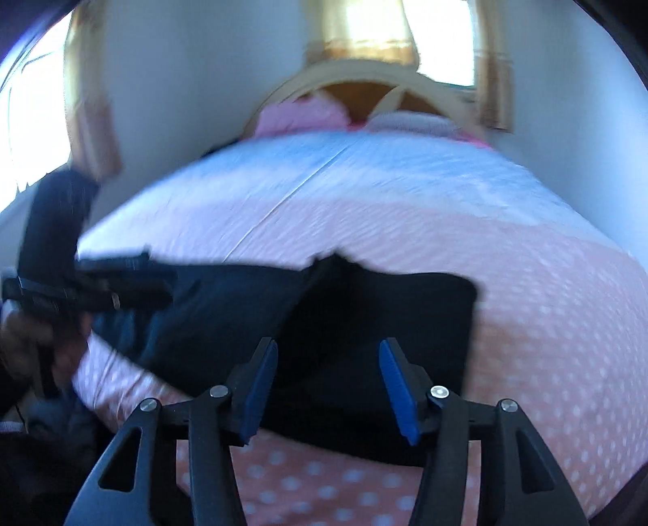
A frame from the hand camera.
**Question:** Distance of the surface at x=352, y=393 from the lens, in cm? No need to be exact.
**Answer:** 14 centimetres

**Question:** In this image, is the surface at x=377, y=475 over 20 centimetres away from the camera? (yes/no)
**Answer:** no

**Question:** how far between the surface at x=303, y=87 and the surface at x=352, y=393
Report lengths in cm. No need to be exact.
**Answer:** 203 centimetres

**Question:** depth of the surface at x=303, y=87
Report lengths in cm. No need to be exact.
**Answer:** 147 centimetres

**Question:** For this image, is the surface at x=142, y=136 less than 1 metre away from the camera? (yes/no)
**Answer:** no

